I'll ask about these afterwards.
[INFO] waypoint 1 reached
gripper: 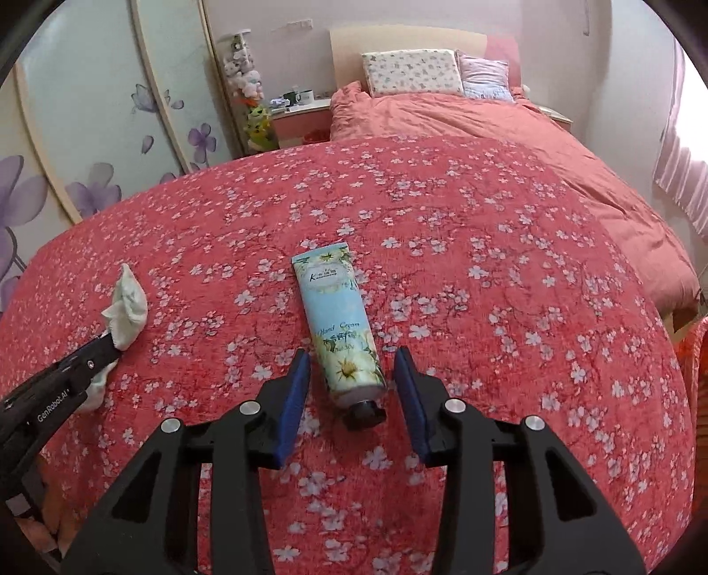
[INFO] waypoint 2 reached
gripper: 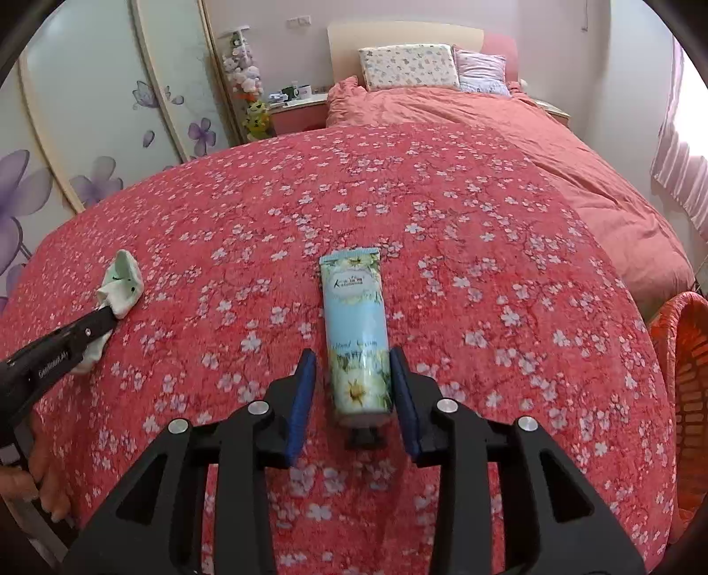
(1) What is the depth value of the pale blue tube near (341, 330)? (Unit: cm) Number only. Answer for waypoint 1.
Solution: 11.9
